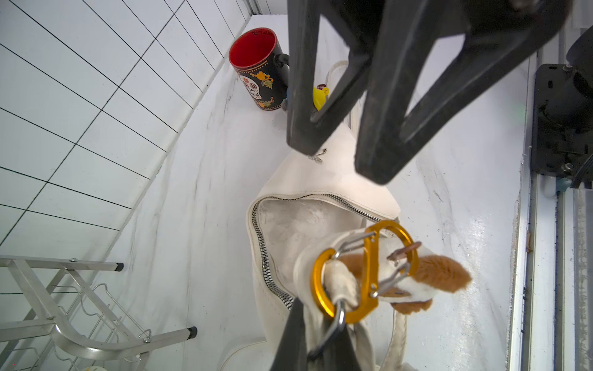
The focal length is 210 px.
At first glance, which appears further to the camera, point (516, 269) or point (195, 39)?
point (195, 39)

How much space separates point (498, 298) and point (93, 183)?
27.94 inches

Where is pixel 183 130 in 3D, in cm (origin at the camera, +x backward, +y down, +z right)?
(-50.7, -12.7, -29.7)

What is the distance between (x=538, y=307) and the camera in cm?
26.1

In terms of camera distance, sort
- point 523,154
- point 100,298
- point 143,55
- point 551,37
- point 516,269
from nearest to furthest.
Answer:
1. point 551,37
2. point 516,269
3. point 523,154
4. point 100,298
5. point 143,55

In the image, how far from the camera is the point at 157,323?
1.156ft

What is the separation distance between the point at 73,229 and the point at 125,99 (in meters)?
0.26

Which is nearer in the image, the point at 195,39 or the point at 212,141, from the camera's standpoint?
the point at 212,141

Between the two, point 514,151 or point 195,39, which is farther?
point 195,39

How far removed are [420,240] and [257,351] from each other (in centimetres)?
28.8

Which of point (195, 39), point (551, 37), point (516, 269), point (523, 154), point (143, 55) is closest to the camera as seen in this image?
point (551, 37)

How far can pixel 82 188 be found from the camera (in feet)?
1.33

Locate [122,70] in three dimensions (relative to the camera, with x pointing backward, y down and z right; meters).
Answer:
(-0.424, -0.219, -0.373)

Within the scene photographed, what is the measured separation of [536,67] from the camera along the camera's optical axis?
1.197ft

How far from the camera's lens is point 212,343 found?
325mm

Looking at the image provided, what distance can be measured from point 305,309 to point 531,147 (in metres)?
0.44

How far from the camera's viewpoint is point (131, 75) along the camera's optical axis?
0.44m

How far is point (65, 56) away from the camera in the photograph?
0.35 m

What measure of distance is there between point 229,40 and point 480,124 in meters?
0.66

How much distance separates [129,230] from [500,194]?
67.5 cm

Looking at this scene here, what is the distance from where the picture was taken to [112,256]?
420mm

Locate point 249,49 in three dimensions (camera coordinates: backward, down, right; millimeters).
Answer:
(-440, -271, -118)

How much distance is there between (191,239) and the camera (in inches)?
15.57
